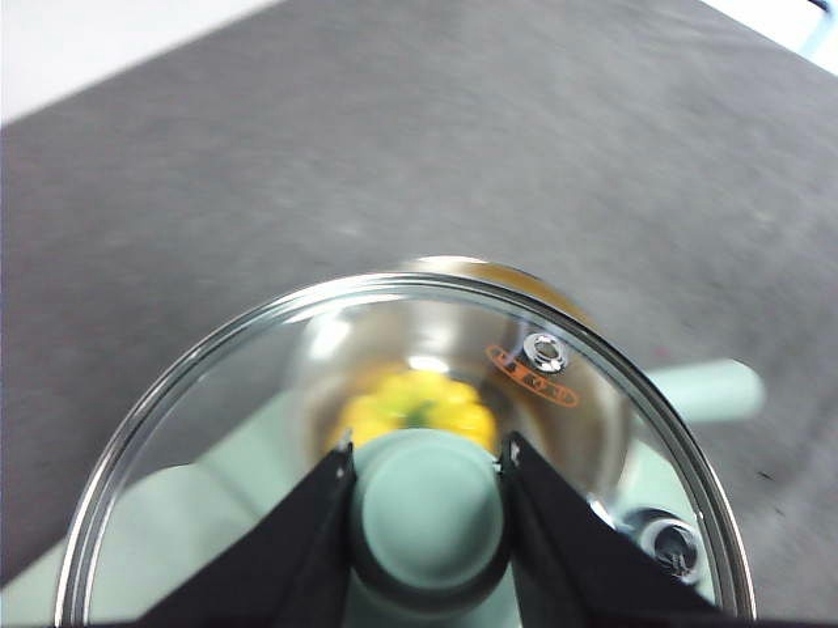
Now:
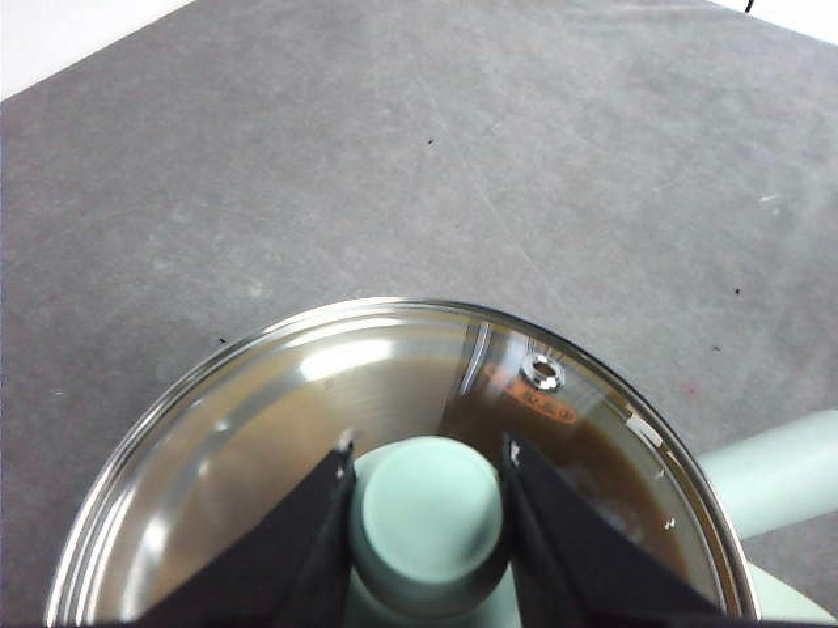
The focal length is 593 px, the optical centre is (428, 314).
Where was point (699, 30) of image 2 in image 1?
[747, 62]
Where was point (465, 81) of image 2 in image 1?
[536, 82]
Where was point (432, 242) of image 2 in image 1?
[487, 212]
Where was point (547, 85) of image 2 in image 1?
[604, 95]
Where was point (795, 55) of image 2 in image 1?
[826, 96]
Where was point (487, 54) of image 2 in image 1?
[559, 60]
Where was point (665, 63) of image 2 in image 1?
[709, 88]
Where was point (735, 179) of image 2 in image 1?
[741, 197]
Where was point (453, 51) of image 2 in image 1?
[531, 54]
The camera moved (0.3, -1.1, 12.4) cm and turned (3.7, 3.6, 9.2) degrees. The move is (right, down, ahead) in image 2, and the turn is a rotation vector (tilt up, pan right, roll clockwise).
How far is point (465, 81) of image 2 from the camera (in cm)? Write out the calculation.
Match in image 1: (536, 82)
Lens distortion: small
With the camera's turn undone = (536, 82) rotated by (-3.7, -3.6, -9.2) degrees = (462, 116)
Parallax in y = 116 − 81 = 35 px
Pixels from centre = 116 − 314 = -198 px
Depth = (focal length × move down − pixels from centre × move ahead) ÷ parallax = (593 × (-1.1) − (-198) × 12.4) ÷ 35 = (-652.3 − (-2455.2)) ÷ 35 = 1802.9 ÷ 35 = 51.5 cm
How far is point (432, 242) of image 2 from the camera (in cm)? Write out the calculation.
Match in image 1: (487, 212)
Lens distortion: small
With the camera's turn undone = (487, 212) rotated by (-3.7, -3.6, -9.2) degrees = (436, 246)
Parallax in x = 436 − 432 = 4 px, too small to triangulate
Estimated depth ≈ 39.8 cm
